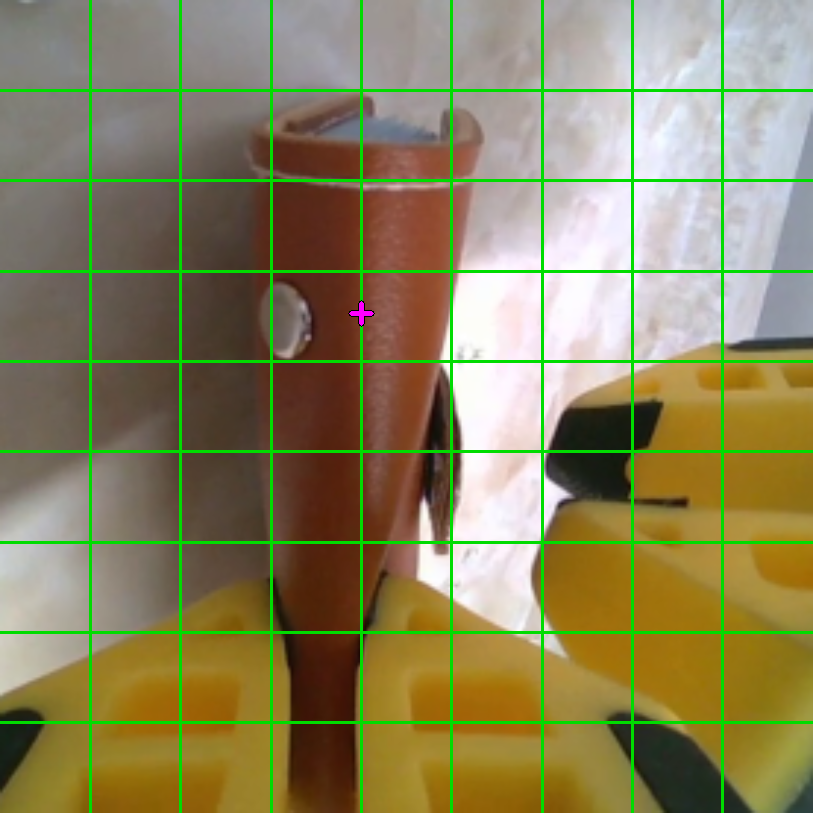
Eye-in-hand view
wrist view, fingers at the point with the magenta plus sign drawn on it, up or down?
Shift up, then it points at the point with the magenta plus sign drawn on it.
